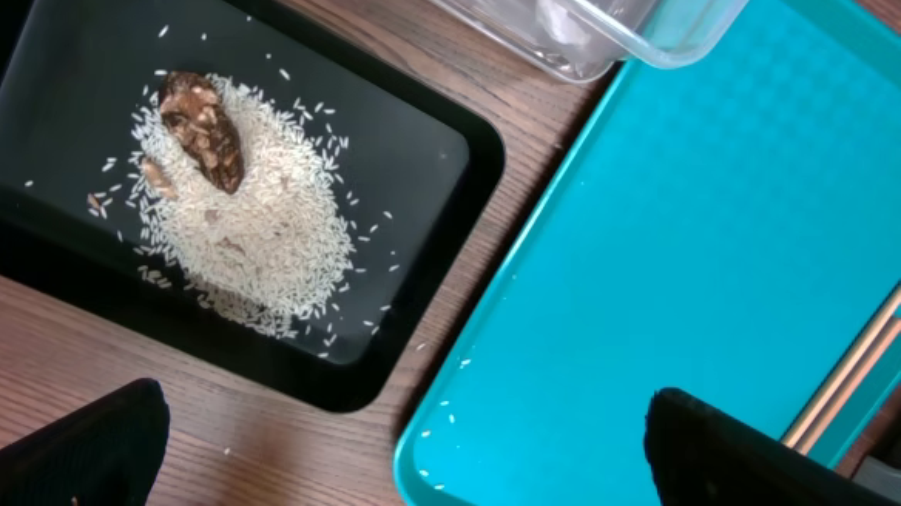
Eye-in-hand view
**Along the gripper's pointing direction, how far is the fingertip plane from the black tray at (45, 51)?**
Still 0.207 m.

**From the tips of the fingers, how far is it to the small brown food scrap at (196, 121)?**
roughly 0.216 m

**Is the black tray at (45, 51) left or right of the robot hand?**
left

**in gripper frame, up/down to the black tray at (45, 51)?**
A correction of 0.041 m up.

